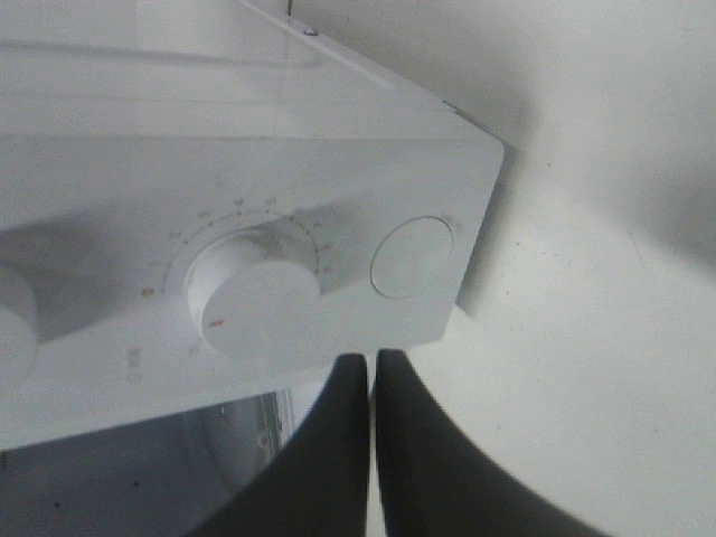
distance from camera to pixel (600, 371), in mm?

186 millimeters

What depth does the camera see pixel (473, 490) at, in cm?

7.0 centimeters

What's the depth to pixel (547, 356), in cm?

20.6 centimeters

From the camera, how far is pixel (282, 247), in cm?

16.1 centimeters

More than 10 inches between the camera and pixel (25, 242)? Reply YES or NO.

NO

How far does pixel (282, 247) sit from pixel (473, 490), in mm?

102 millimeters

